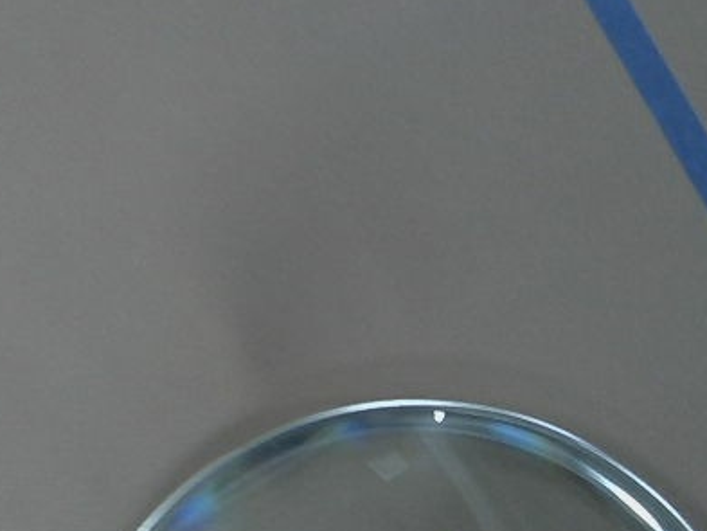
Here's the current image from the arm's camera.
what depth is the point at <4, 242> at 8.3 in.
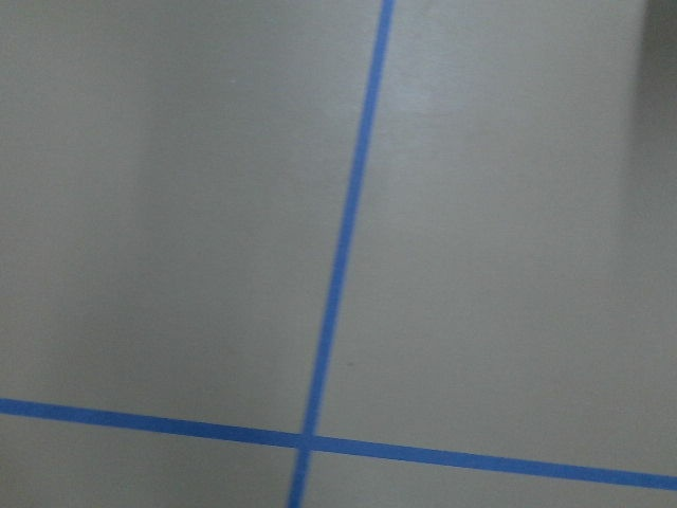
what depth is the point at <544, 150> at 15.2 in.
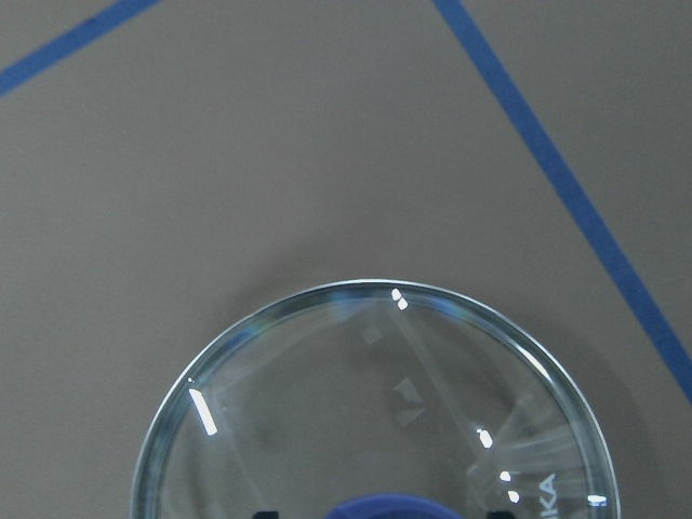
what depth is the point at <30, 117> at 8.6 in.
